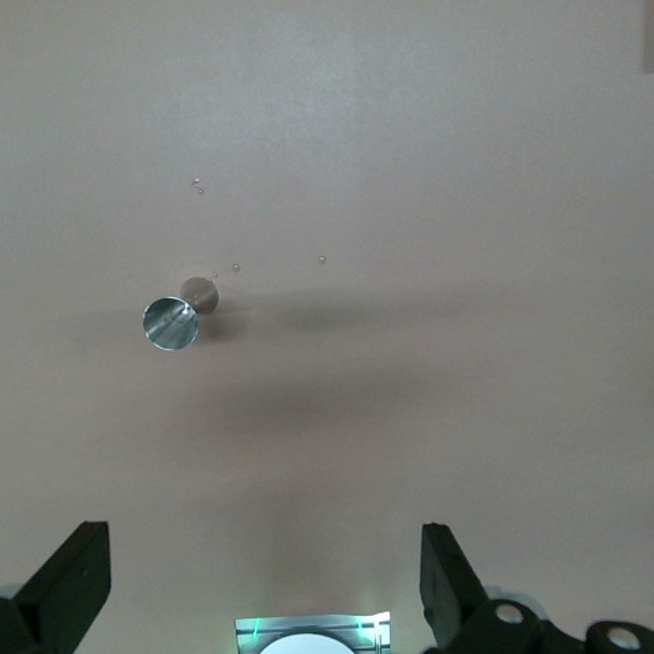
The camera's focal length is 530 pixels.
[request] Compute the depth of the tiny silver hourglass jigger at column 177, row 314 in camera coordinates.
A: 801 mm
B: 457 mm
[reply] B
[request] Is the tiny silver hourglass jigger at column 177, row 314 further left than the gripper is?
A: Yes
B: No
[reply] A
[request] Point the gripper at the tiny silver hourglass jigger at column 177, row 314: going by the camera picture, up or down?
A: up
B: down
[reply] A
